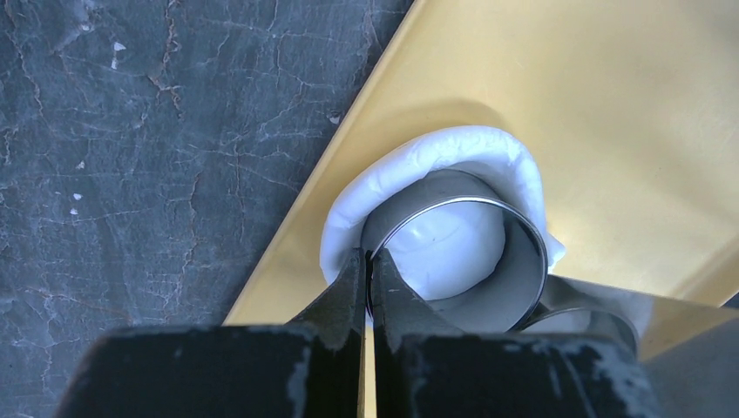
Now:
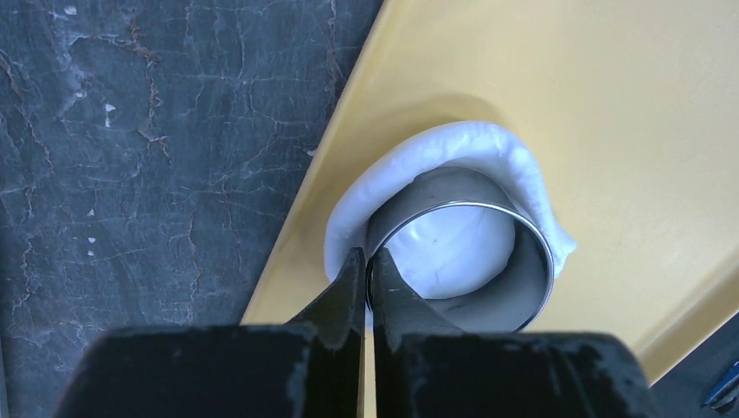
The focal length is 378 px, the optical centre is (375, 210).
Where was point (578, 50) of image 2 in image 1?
[606, 42]
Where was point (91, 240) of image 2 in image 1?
[77, 197]
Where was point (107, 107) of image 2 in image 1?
[116, 46]
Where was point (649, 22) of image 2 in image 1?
[673, 22]
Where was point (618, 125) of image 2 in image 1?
[632, 121]
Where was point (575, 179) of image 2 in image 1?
[587, 172]
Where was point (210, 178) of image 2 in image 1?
[222, 138]
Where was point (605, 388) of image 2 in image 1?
on the gripper
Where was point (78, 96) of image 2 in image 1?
[84, 29]
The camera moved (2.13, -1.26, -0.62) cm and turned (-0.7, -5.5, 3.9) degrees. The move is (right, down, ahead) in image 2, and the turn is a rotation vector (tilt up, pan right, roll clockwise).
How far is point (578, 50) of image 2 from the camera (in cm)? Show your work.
Match in image 1: (606, 42)
Lens distortion: small
Corrected for the turn = (606, 42) rotated by (0.7, 5.5, -3.9) degrees = (647, 7)
Shift in x = 647 - 578 = 69 px
Pixels from centre = 647 - 375 = 272 px
Depth = (focal length * move right - pixels from centre * move ahead) / shift = (378 * 2.13 - 272 * (-0.62)) / 69 = (805.14 - (-168.64)) / 69 = 973.78 / 69 = 14.1 cm
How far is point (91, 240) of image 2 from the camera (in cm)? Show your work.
Match in image 1: (77, 197)
Lens distortion: small
Corrected for the turn = (77, 197) rotated by (0.7, 5.5, -3.9) degrees = (131, 211)
Shift in x = 131 - 91 = 40 px
Pixels from centre = 131 - 375 = -244 px
Depth = (focal length * move right - pixels from centre * move ahead) / shift = (378 * 2.13 - (-244) * (-0.62)) / 40 = (805.14 - 151.28) / 40 = 653.86 / 40 = 16.3 cm
